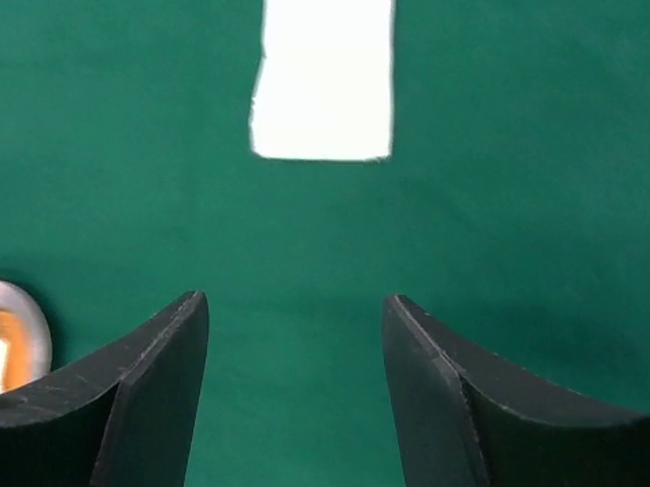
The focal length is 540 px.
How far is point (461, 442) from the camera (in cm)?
7.6
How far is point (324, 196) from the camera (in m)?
0.239
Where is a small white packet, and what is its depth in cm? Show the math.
Pixel: (325, 33)
Edge pixels: (262, 26), (393, 34)
Apparent size = √((393 - 262)² + (34 - 26)²) = 131 px
Physical size ≈ 6.2 cm
Depth = focal length · physical size / apparent size = 540 · 6.2 / 131 = 25.6 cm
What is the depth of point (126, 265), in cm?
27.0
